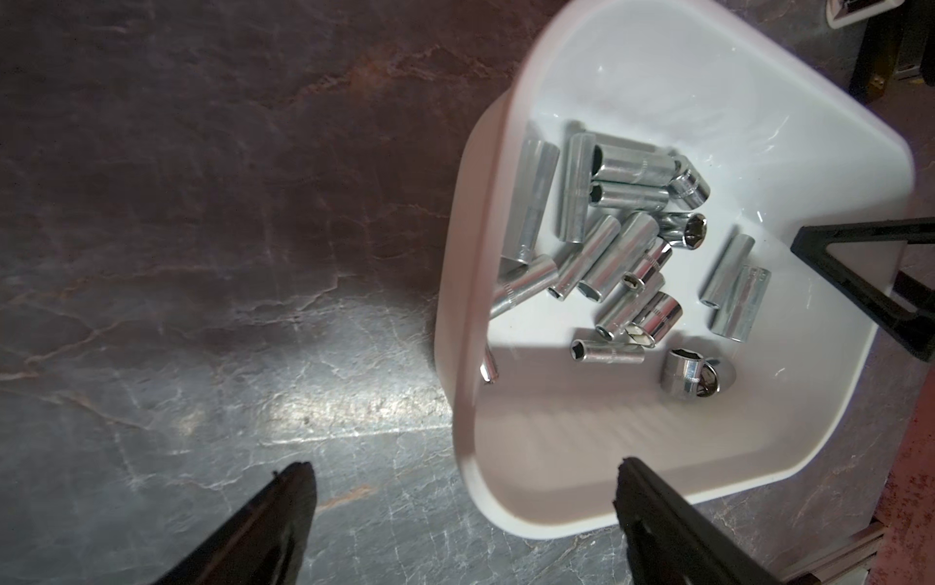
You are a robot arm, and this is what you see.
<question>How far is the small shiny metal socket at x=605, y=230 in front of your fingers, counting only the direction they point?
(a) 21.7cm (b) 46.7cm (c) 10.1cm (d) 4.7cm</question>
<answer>c</answer>
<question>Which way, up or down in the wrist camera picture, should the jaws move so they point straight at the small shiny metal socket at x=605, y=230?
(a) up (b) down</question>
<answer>a</answer>
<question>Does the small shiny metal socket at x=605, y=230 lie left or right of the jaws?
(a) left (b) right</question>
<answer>b</answer>
